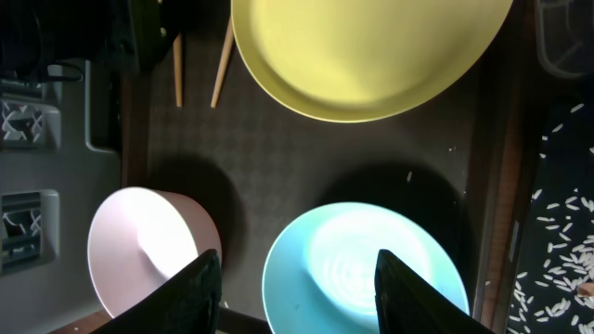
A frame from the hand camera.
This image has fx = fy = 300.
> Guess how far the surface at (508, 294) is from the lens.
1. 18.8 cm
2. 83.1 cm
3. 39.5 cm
1.
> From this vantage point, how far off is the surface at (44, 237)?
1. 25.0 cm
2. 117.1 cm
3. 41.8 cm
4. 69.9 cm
1.
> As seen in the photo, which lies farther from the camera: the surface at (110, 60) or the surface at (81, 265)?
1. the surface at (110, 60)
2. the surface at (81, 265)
2.
